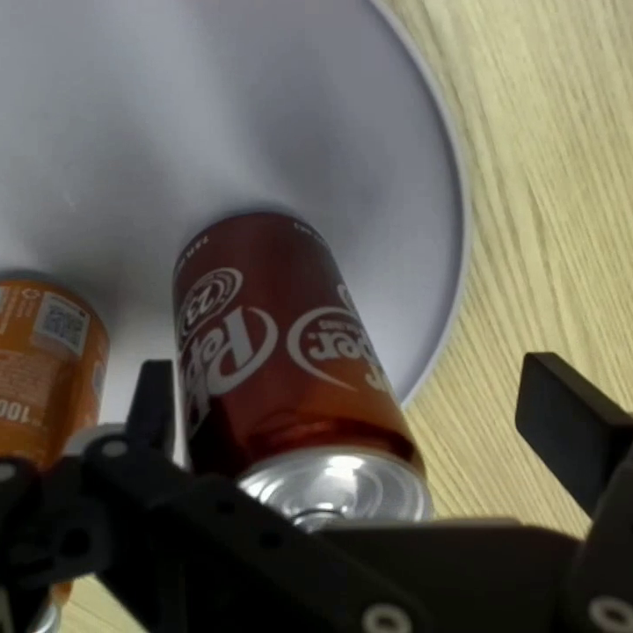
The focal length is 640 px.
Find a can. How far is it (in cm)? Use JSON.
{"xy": [296, 427], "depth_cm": 13.8}
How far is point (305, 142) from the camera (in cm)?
19.9
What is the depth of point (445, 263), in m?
0.222
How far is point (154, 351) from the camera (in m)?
0.246
